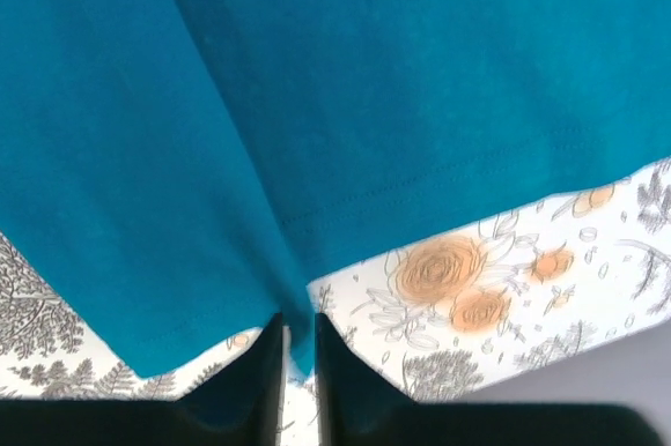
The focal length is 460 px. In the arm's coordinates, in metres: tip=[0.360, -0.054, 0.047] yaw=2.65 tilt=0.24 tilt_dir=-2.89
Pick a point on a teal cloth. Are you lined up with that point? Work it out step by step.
Teal cloth: at (191, 143)
Spot straight below the gripper: (283, 252)
Offset right in the image ≈ -0.026 m
Offset up in the image ≈ 0.047 m
Image right, in the arm's axes = (cos(yaw), sin(yaw)) = (cos(2.65), sin(2.65)) = (-0.882, 0.472)
Image up, in the arm's axes = (-sin(yaw), cos(yaw)) = (-0.472, -0.882)
Move = offset right × image right + offset up × image up = -0.026 × (-0.882, 0.472) + 0.047 × (-0.472, -0.882) = (0.001, -0.054) m
Goal = tip + move = (0.360, -0.054) + (0.001, -0.054) = (0.361, -0.108) m
Distance to move = √(0.001² + (-0.054)²) = 0.054 m
Lined up (within 0.02 m)? 0.054 ≥ 0.02, so no
